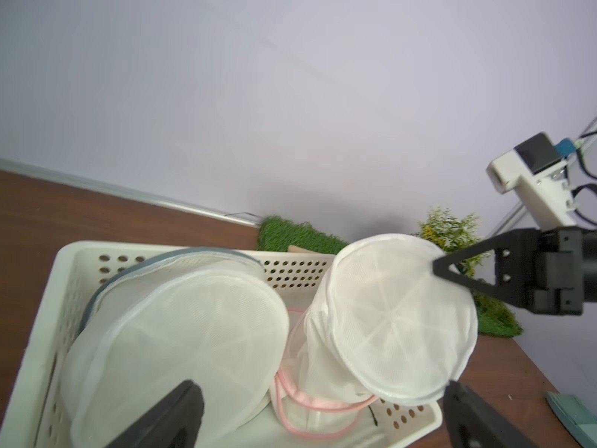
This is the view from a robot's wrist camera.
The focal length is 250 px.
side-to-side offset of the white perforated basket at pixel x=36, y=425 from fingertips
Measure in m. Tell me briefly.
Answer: Something like 0.162 m to the left.
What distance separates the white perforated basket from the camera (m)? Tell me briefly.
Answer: I'd say 0.142 m.
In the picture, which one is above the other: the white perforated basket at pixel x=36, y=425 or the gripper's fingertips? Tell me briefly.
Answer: In the picture, the gripper's fingertips are above the white perforated basket at pixel x=36, y=425.
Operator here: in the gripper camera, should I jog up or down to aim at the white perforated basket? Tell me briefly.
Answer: Should be down.
